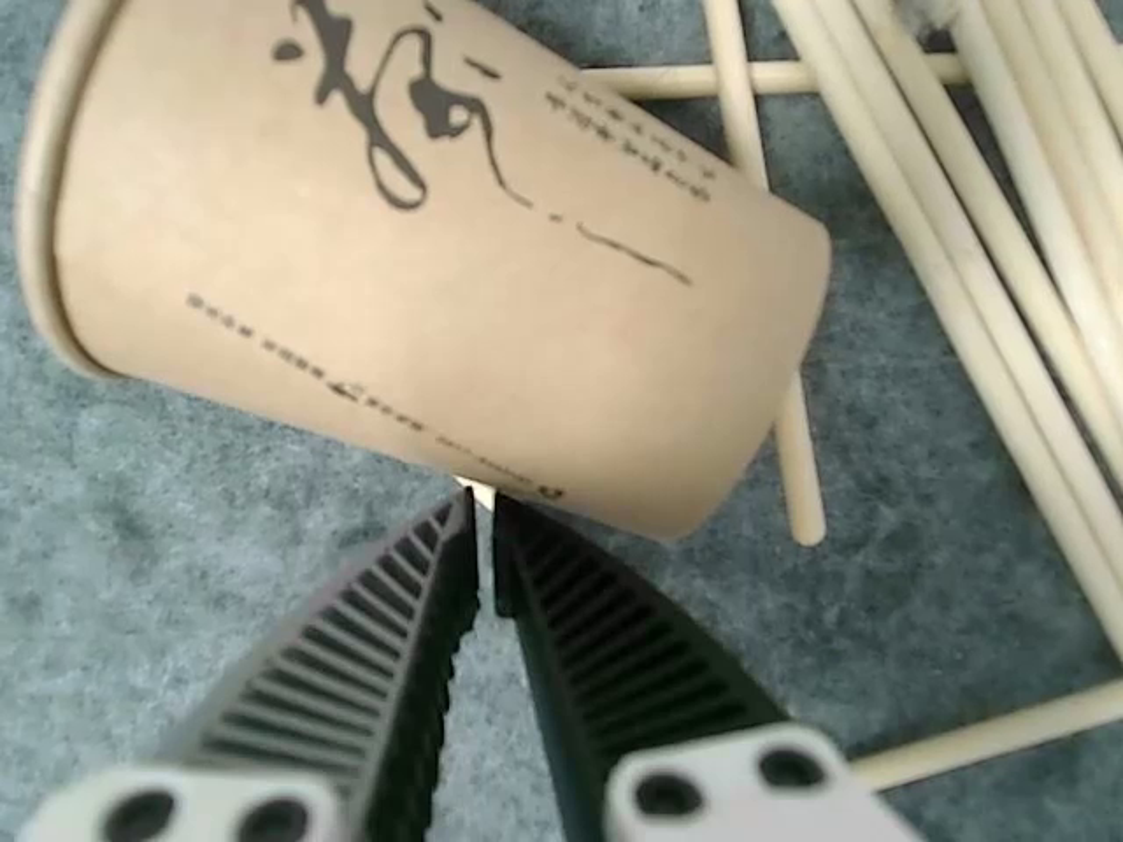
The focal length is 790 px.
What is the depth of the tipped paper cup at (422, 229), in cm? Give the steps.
True size ≈ 8.9 cm
Endpoints: (30, 117), (809, 341)
Size in pixels = √((809 − 30)² + (341 − 117)²) = 811 px
Depth = focal length × true size / size in pixels = 790 × 8.9 / 811 = 8.7 cm
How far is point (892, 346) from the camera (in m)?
0.14
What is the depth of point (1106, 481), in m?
0.14
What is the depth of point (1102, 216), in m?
0.13
